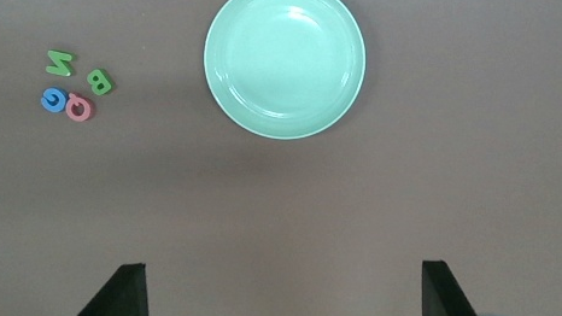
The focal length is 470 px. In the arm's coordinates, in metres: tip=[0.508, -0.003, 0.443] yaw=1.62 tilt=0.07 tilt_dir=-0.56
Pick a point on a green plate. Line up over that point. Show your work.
Green plate: at (285, 58)
Spot straight below the gripper: (317, 87)
Error right in the image ≈ -0.040 m
Error up in the image ≈ 0.037 m
Image right, in the arm's axes = (cos(yaw), sin(yaw)) = (cos(1.62), sin(1.62)) = (-0.049, 0.999)
Image up, in the arm's axes = (-sin(yaw), cos(yaw)) = (-0.999, -0.049)
Move = error right × image right + error up × image up = -0.040 × (-0.049, 0.999) + 0.037 × (-0.999, -0.049) = (-0.035, -0.042) m
Target = tip + move = (0.508, -0.003) + (-0.035, -0.042) = (0.473, -0.045) m
Distance to move = √((-0.035)² + (-0.042)²) = 0.055 m
Lined up before the move (within 0.02 m)? 0.055 ≥ 0.02, so no
